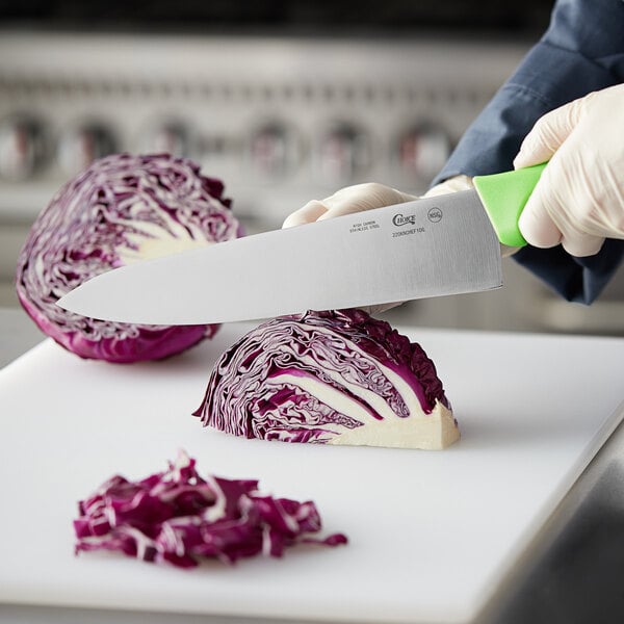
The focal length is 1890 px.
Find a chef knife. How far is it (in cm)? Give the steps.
Pixel: (325, 260)
Edge pixels: (62, 306), (516, 227)
Span in pixels = sqrt((516 - 62)^2 + (306 - 227)^2) = 461 px
Real span: about 26.5 cm
Depth = focal length * real span / span in pixels = 1890 * 26.5 / 461 = 108.6 cm
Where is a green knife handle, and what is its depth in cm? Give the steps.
Pixel: (508, 200)
Edge pixels: (500, 241), (514, 171)
Span in pixels = sqrt((514 - 500)^2 + (241 - 171)^2) = 71 px
Real span: about 4.1 cm
Depth = focal length * real span / span in pixels = 1890 * 4.1 / 71 = 109.1 cm
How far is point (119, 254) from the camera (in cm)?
118.6
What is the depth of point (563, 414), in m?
1.089
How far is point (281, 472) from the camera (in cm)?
101.4
